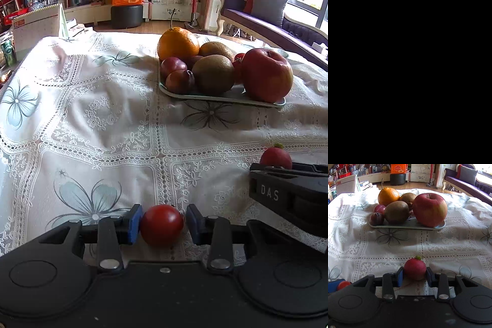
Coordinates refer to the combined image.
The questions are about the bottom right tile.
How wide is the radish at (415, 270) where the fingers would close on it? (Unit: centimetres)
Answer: about 3.1 cm
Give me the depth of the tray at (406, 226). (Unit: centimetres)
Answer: about 20.3 cm
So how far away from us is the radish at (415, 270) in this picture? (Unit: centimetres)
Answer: about 12.2 cm
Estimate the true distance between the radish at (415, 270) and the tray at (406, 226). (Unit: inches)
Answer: about 4.4 in
